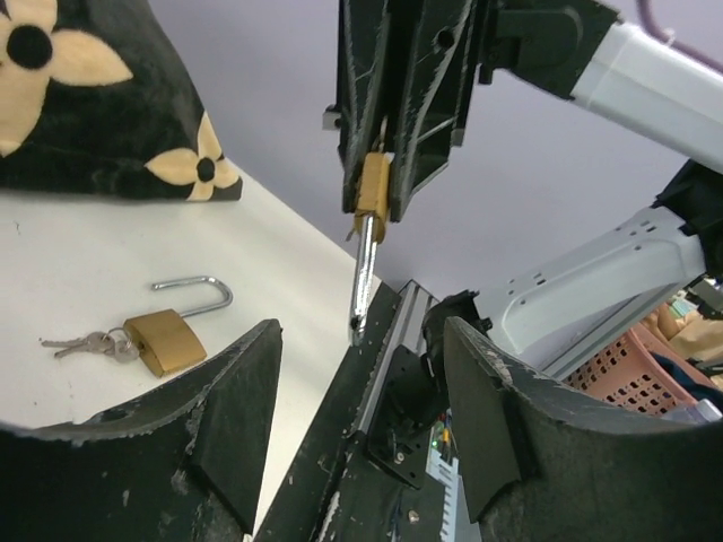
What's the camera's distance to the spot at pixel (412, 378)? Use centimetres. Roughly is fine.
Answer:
48 cm
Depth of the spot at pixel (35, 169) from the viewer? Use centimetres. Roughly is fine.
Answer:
38 cm
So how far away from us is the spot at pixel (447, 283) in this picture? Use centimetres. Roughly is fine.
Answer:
78 cm
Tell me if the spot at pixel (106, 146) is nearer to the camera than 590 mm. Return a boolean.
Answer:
True
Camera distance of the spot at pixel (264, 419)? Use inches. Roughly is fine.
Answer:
5 in
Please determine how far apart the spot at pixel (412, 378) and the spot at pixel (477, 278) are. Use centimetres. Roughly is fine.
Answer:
34 cm
